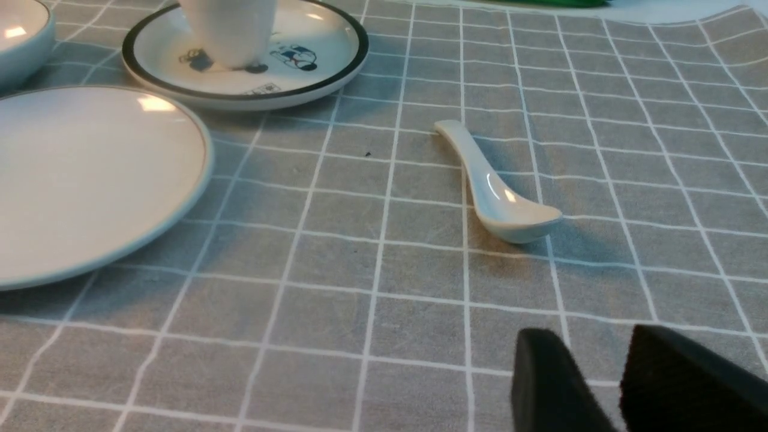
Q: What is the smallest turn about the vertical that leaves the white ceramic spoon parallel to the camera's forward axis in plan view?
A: About 24 deg
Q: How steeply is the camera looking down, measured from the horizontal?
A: About 43 deg
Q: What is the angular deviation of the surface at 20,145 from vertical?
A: About 84 deg
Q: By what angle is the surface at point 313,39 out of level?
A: About 12 deg
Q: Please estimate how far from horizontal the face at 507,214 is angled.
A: About 19 deg
